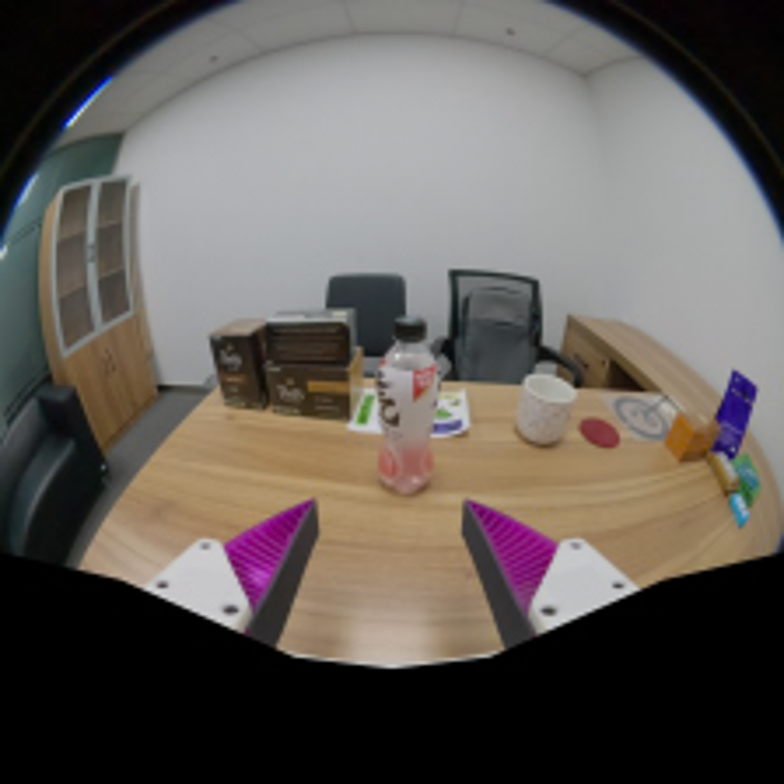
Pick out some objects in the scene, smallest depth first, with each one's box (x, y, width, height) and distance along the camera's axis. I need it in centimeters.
pink drink bottle: [374, 315, 67, 179]; 28.8 cm
white mug: [514, 374, 64, 70]; 40.3 cm
dark brown box: [266, 308, 91, 56]; 43.9 cm
red round coaster: [581, 420, 39, 28]; 45.2 cm
dark brown box: [210, 318, 60, 92]; 46.3 cm
dark brown box: [266, 346, 98, 74]; 48.1 cm
wooden cabinet: [560, 315, 88, 77]; 97.6 cm
black mesh office chair: [434, 270, 150, 118]; 111.4 cm
black mesh office chair: [326, 273, 80, 105]; 136.2 cm

